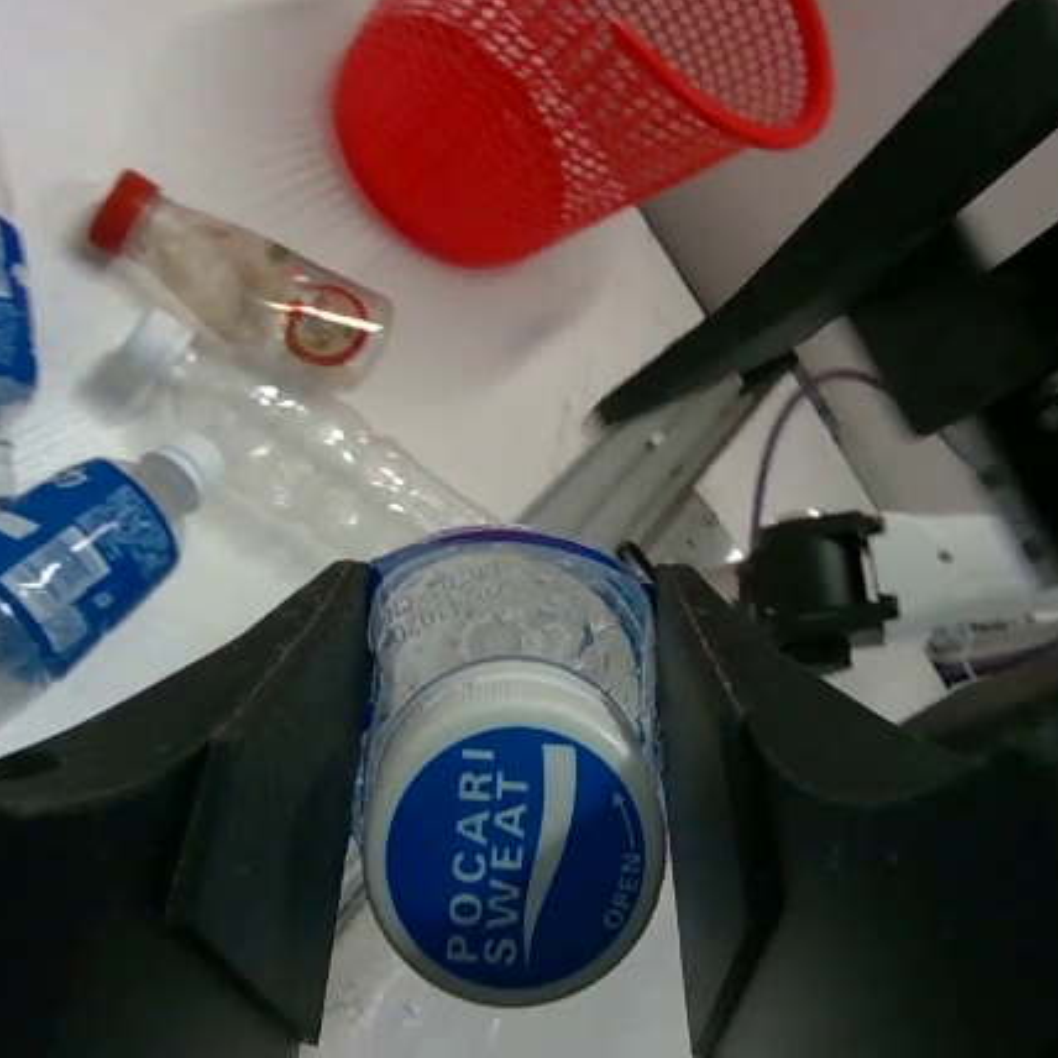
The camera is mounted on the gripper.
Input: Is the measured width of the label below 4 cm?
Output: No.
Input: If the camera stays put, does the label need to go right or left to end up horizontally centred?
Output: right
